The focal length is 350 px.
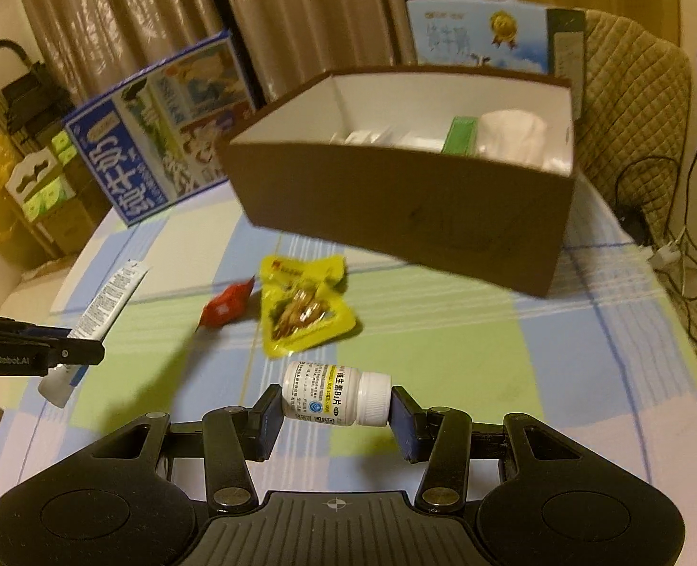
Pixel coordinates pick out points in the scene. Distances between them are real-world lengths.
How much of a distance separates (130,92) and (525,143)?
1.676 ft

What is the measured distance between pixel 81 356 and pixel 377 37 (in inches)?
58.26

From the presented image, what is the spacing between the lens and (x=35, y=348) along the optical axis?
0.475 feet

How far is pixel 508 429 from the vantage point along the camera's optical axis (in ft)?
0.255

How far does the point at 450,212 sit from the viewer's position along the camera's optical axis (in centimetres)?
25.8

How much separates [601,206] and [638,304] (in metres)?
0.144

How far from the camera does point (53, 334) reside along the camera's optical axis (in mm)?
207

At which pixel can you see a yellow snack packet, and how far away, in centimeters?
(304, 303), 29.9 centimeters

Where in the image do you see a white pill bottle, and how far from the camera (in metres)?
[324, 398], 0.130 metres

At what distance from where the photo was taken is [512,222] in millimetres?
233

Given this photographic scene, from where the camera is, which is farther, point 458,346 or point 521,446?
point 458,346

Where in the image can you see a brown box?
[408, 212]

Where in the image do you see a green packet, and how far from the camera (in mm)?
(460,133), 366 mm

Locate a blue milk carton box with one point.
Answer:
(161, 131)

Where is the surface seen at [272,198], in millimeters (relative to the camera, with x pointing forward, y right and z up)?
(362, -79, 90)

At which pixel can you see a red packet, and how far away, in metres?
[225,305], 0.313 metres

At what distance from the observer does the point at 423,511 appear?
0.053 m

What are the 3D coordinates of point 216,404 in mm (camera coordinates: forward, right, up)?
(267, -109, -100)

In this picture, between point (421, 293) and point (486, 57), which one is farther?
point (486, 57)

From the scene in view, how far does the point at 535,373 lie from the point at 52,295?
4.799ft

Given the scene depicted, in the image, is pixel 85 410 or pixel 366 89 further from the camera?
pixel 366 89

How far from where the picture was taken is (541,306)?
0.264 metres

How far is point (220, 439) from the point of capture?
7.4cm
